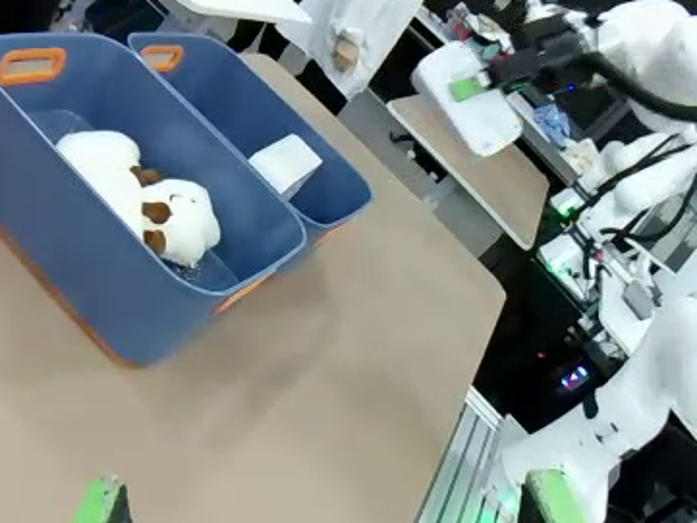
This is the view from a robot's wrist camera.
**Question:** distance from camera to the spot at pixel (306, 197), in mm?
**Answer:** 812

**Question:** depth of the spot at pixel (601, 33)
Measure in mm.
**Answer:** 774

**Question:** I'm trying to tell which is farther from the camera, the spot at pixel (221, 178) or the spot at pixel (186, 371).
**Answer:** spot at pixel (221, 178)

